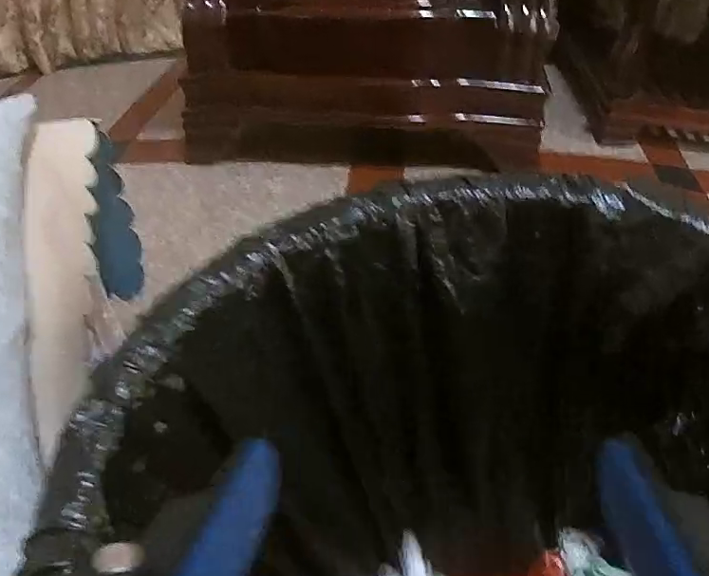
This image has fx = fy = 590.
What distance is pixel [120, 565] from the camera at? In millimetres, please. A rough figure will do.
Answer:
80 millimetres
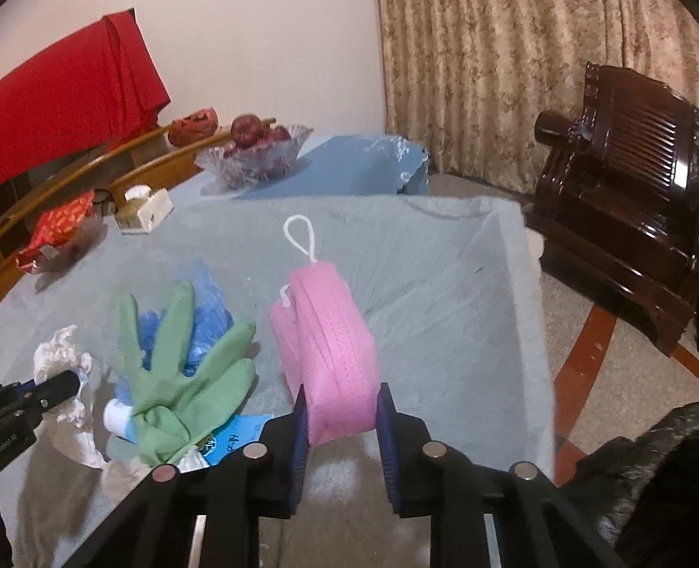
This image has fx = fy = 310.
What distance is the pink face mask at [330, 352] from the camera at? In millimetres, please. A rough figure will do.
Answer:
111 millimetres
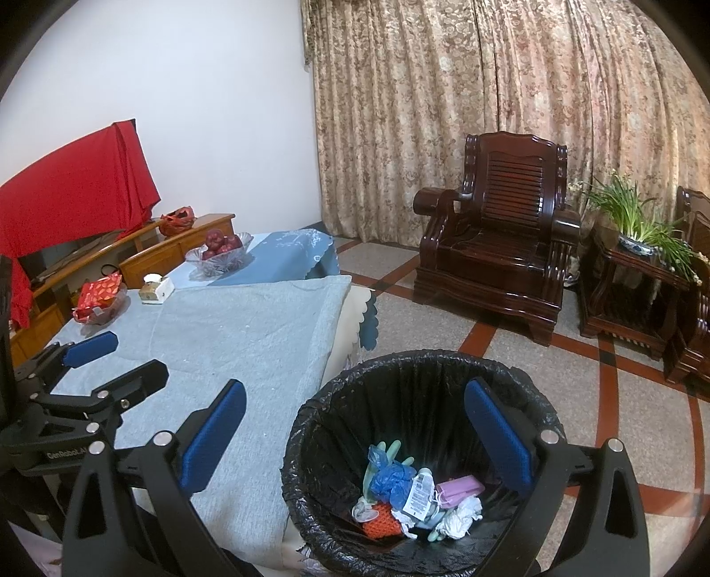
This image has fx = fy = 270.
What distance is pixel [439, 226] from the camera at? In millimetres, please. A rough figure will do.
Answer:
1334 millimetres
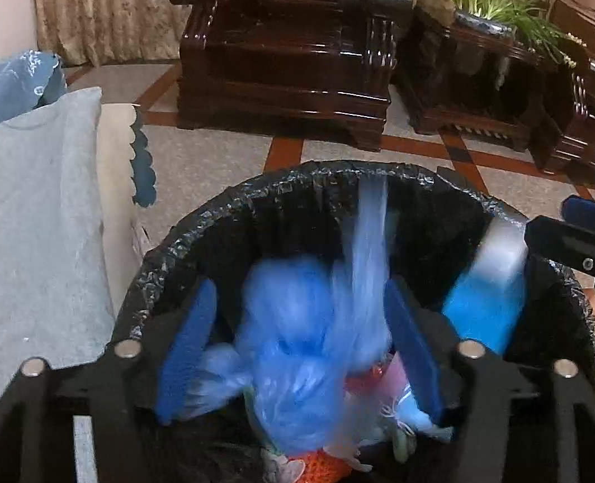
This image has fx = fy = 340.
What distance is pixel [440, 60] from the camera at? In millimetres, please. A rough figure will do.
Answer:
1150 millimetres
